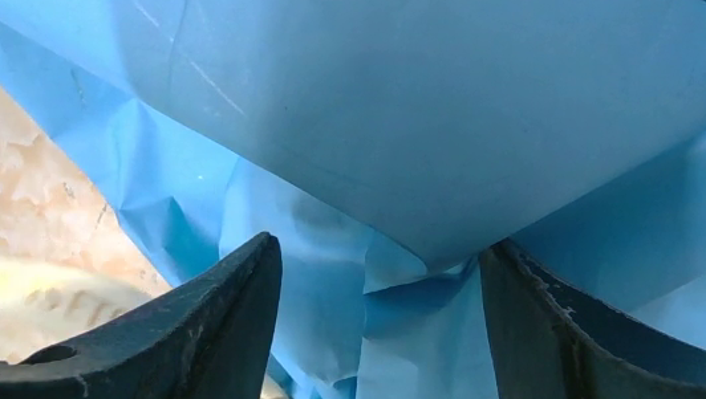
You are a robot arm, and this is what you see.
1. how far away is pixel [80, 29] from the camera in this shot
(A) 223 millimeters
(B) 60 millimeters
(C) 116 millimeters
(C) 116 millimeters
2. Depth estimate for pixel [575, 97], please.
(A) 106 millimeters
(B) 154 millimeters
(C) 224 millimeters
(A) 106 millimeters
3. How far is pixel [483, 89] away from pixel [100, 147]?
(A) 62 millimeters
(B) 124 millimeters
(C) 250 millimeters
(B) 124 millimeters
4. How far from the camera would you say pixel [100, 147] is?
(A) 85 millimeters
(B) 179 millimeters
(B) 179 millimeters
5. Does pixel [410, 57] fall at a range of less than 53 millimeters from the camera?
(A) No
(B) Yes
(A) No
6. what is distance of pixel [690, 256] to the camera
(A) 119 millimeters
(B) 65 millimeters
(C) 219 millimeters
(A) 119 millimeters
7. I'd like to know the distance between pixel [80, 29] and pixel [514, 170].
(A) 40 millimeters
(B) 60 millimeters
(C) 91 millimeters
(C) 91 millimeters
